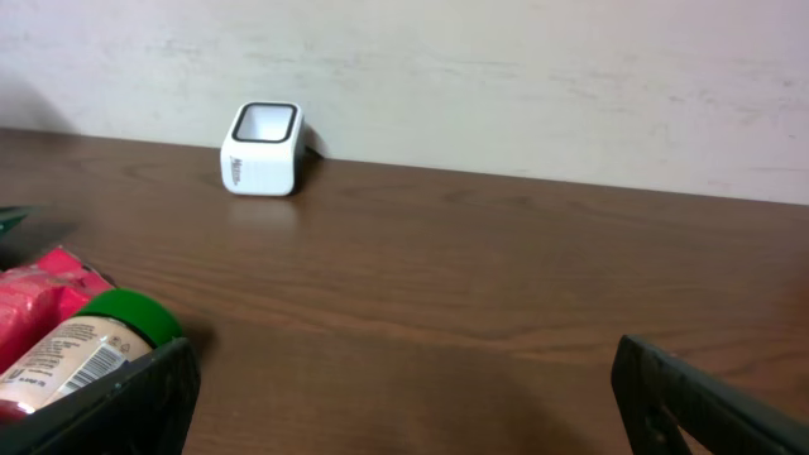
If this photo were printed as a transparency, would the white barcode scanner appear on the right or left when viewed face-up?
left

If the photo were flipped vertically, which side would the white barcode scanner be on, left or right?
left

If a cord tied at the lens exactly reached the red packet near x=48, y=288, would it be too short for the white barcode scanner?
yes

Were both items moved onto the same ray from the camera without changing their distances, which would be the occluder, the white barcode scanner or the red packet near x=48, y=288?
the red packet

After turning the picture upside down, would the red packet near x=48, y=288 end up nearer the top edge than the white barcode scanner?
yes

